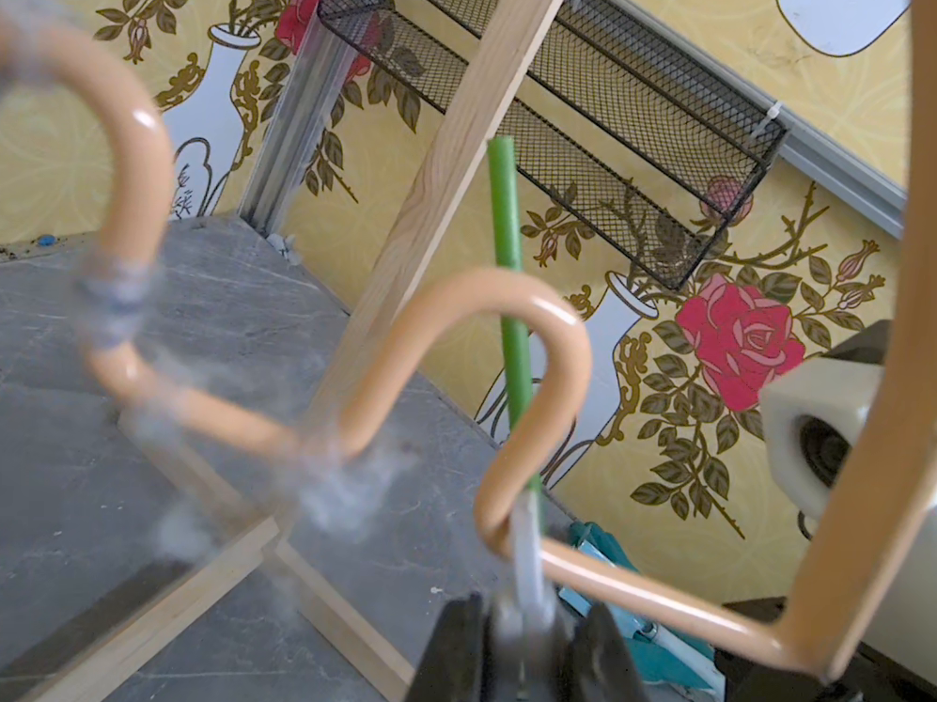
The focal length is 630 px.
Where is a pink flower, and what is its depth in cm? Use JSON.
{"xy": [732, 323], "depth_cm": 62.1}
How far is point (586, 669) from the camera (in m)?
0.08
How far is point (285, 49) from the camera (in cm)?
68.7
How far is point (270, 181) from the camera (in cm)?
76.1
